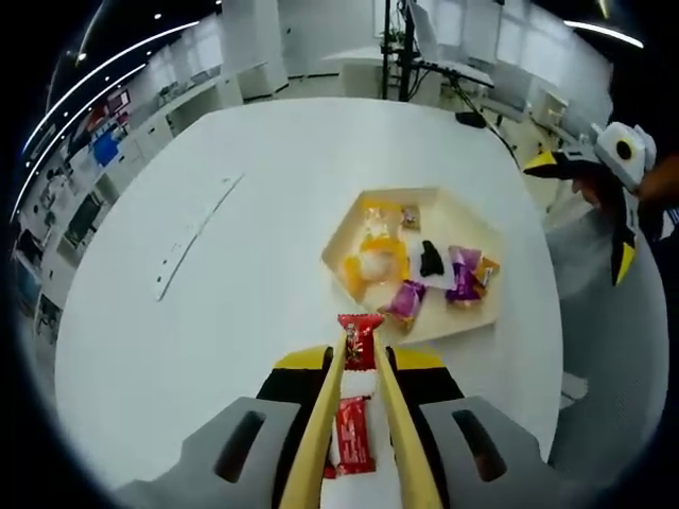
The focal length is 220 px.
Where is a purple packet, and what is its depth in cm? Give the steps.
Pixel: (404, 306)
Edge pixels: (394, 319), (418, 283)
Apparent size = √((418 - 394)² + (319 - 283)²) = 43 px
Physical size ≈ 4.4 cm
Depth = focal length × physical size / apparent size = 220 × 4.4 / 43 = 22.5 cm
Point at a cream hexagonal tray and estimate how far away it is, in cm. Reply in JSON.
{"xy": [451, 223], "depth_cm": 29.3}
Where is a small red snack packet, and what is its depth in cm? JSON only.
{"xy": [359, 326], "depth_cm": 14.0}
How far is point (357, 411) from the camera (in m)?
0.166
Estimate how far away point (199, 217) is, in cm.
32.9
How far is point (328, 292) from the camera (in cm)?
25.0
